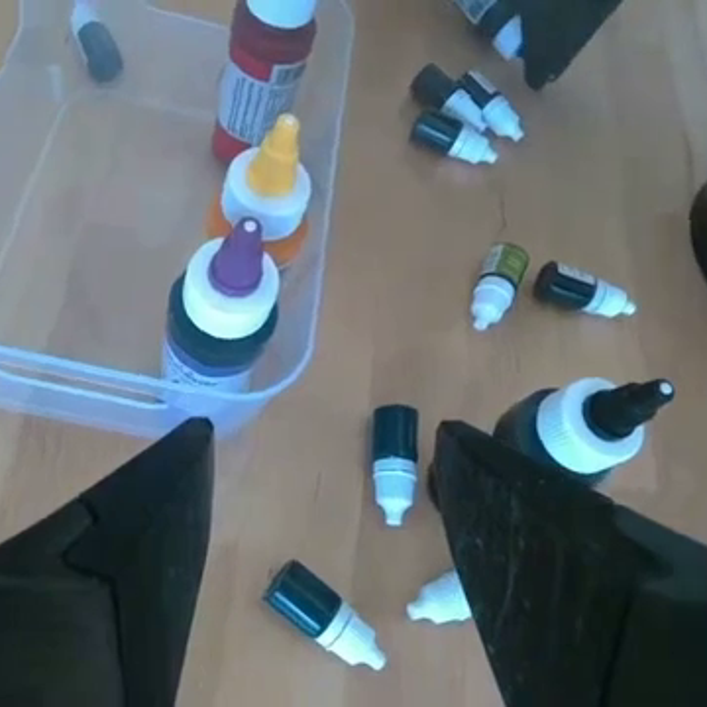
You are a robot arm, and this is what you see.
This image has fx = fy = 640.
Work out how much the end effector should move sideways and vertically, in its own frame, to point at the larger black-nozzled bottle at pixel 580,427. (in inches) Right: 3.3in, down: 1.2in.
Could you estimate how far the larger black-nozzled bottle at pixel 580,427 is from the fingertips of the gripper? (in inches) 4.6in.
